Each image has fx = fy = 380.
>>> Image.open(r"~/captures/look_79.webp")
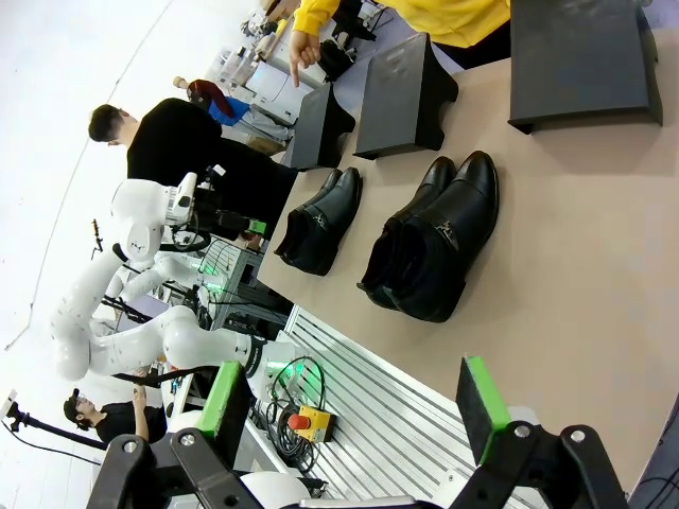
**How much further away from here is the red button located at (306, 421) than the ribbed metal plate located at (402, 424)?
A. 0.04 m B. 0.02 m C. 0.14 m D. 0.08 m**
C. 0.14 m

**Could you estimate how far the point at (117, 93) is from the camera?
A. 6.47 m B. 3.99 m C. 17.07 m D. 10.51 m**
B. 3.99 m

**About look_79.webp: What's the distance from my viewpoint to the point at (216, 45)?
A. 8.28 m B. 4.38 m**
B. 4.38 m

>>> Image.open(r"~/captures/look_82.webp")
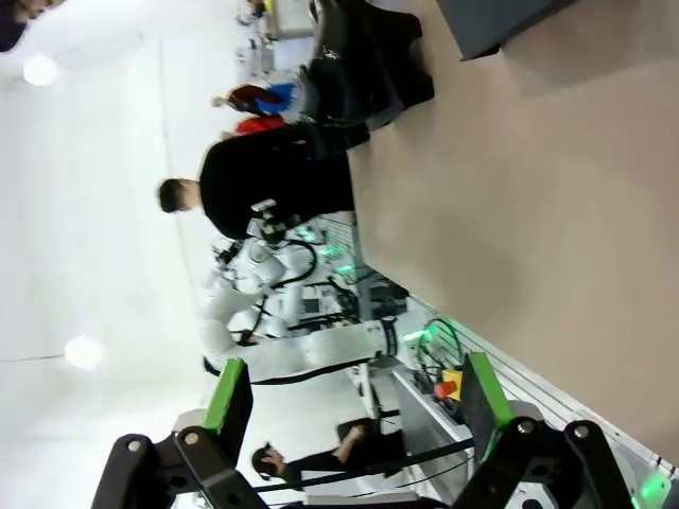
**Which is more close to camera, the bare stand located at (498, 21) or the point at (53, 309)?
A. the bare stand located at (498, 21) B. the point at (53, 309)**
A. the bare stand located at (498, 21)

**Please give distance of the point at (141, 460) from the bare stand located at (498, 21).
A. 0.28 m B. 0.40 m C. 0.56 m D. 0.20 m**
B. 0.40 m

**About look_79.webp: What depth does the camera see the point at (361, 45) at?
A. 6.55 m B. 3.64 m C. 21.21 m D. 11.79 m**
B. 3.64 m

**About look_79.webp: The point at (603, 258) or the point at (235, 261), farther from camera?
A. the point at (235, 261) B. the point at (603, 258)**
A. the point at (235, 261)

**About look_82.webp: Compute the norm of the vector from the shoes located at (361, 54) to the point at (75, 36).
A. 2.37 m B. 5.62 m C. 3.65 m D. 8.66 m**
B. 5.62 m

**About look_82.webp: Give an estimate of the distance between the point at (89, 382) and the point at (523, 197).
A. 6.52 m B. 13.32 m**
A. 6.52 m

